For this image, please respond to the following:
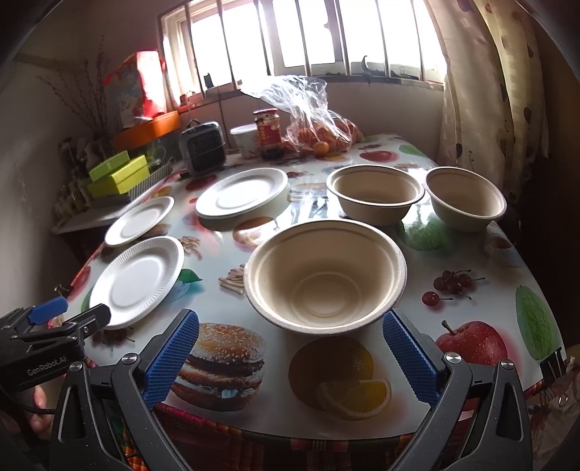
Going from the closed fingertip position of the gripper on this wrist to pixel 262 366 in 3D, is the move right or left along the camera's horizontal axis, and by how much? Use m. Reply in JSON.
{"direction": "left", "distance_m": 0.023}

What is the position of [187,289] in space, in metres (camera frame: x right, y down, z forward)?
(-0.118, 0.050, 0.237)

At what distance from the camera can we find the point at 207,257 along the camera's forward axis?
278mm

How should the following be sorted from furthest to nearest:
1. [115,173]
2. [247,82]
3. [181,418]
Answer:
1. [247,82]
2. [115,173]
3. [181,418]

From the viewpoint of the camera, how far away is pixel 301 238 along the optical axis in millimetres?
225

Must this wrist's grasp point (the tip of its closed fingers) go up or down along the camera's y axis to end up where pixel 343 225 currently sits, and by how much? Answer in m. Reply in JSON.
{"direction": "up", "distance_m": 0.057}

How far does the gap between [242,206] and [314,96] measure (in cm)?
42.7

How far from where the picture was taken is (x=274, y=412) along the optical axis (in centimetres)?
12.8

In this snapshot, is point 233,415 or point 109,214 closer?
point 233,415

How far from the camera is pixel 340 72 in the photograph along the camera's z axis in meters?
0.606

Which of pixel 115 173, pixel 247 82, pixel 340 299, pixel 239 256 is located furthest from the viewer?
pixel 247 82

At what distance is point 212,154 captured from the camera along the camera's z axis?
0.532m

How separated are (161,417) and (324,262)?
0.220 meters

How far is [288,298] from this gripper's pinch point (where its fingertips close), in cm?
7.6

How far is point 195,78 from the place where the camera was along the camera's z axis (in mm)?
670

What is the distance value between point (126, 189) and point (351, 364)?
740 millimetres

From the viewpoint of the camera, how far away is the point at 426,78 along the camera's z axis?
51.7cm

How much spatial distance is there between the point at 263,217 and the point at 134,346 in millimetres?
249

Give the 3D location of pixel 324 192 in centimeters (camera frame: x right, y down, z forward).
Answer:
(6.0, -9.0, 36.5)

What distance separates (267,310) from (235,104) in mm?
828

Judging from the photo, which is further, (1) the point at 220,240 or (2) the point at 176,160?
(2) the point at 176,160

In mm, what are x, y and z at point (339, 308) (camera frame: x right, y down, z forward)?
(45, 55, 191)

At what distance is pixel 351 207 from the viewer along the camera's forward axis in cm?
24.7

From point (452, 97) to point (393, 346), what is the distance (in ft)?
2.137

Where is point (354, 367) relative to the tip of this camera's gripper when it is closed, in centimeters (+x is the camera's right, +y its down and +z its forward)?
(4.8, 5.5, 1.7)

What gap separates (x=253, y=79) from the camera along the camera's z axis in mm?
655

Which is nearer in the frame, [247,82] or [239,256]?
[239,256]
